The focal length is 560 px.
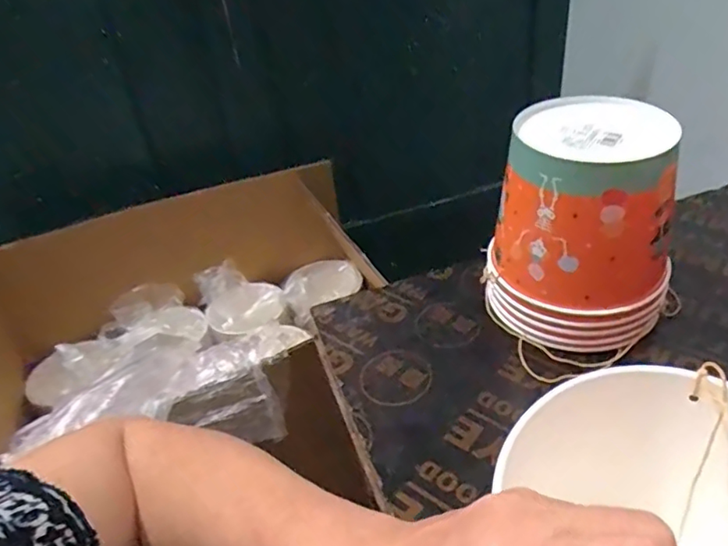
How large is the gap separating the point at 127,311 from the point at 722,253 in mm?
1091

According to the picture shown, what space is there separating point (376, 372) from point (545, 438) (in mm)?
235

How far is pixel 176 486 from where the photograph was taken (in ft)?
1.005

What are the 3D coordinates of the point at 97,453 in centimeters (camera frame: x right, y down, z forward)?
(-14.7, 10.0, 32.4)

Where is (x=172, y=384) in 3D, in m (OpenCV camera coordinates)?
(-0.232, 0.135, 0.704)

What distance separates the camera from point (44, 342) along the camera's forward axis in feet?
3.989

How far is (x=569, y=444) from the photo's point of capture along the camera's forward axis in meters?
0.293

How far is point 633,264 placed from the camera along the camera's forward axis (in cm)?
45.4

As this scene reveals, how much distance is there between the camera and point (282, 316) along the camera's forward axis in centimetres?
119.7

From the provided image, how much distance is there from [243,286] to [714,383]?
1088mm

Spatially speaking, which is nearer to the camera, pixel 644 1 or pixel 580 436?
pixel 580 436

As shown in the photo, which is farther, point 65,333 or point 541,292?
point 65,333

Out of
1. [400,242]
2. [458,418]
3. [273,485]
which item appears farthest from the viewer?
[400,242]

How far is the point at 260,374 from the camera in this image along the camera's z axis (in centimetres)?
70.3

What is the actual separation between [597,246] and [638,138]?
0.312 ft

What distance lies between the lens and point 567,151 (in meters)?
0.450

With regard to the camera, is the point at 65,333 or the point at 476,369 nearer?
the point at 476,369

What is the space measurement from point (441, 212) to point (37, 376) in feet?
3.087

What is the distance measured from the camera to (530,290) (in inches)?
19.53

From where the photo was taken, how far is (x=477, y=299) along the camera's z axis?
0.567 metres

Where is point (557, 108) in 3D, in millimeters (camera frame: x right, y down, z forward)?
(176, -149, 503)

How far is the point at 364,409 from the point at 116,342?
0.830m

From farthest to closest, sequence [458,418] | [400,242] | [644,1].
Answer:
1. [400,242]
2. [644,1]
3. [458,418]
